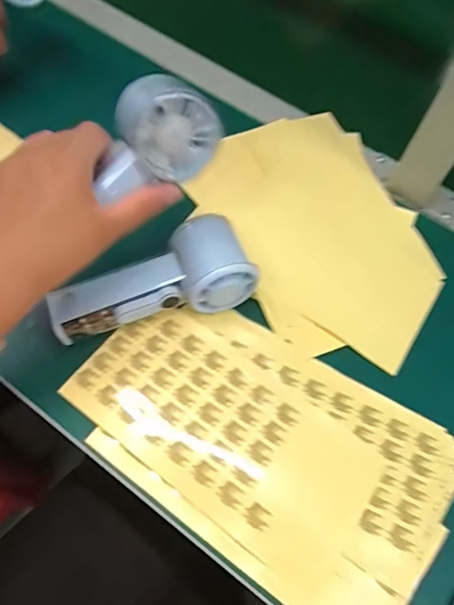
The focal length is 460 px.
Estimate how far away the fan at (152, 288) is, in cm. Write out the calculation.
Endpoints: (60, 342), (241, 246)
True size ≈ 15.3 cm
Size in pixels = √((241 - 60)² + (342 - 246)²) = 205 px
Depth = focal length · true size / size in pixels = 460 · 15.3 / 205 = 34.3 cm
